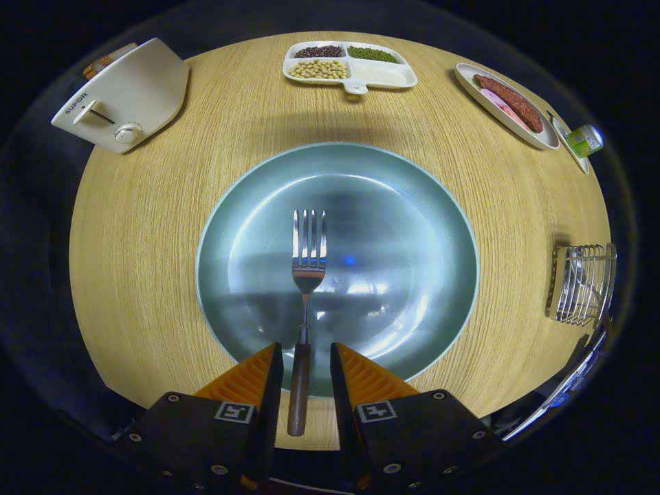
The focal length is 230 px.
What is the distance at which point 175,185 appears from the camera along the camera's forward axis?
180mm

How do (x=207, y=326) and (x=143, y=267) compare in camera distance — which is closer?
(x=207, y=326)

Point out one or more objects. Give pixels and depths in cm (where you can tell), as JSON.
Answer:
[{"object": "blue-green plate", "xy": [411, 206], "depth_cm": 16.6}, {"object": "fork", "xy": [306, 289], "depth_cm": 16.2}, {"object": "wooden table", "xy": [150, 227], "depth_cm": 17.7}, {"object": "wire cutlery holder", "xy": [581, 283]}]

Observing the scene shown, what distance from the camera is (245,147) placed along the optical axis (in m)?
0.182

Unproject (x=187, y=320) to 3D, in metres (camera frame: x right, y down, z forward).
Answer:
(-0.134, 0.079, 0.172)

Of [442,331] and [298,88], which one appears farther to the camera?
[298,88]

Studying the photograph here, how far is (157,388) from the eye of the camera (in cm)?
16.8

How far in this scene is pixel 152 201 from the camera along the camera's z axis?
17.9cm

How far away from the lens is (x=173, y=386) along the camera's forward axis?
16.8 centimetres

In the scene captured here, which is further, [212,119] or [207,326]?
[212,119]

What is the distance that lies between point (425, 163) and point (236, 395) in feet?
0.762

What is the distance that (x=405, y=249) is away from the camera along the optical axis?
0.544 feet

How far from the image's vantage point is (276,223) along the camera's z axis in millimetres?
166

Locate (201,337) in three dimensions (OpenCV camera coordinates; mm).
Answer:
(-120, 97, 171)

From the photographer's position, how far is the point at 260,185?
15.5cm

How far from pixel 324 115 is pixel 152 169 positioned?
0.199 m

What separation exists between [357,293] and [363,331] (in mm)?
35

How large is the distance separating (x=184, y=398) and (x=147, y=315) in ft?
0.596
